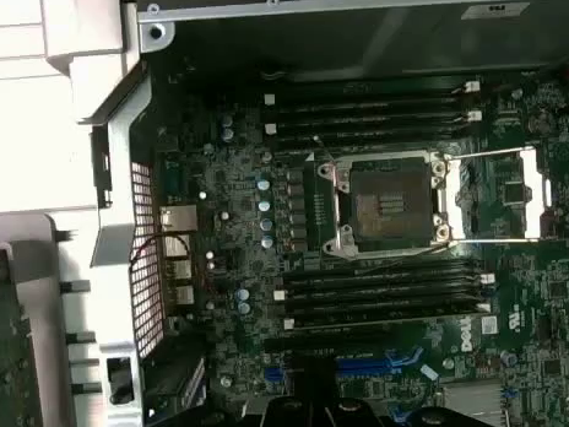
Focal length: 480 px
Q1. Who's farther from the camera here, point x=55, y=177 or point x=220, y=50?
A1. Point x=55, y=177

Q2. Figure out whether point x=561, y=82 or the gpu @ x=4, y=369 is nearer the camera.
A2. The gpu @ x=4, y=369

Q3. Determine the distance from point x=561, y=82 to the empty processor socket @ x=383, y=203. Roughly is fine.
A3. 160 mm

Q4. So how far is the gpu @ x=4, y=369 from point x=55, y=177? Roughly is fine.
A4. 142 mm

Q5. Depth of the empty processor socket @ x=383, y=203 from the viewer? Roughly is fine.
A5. 351 mm

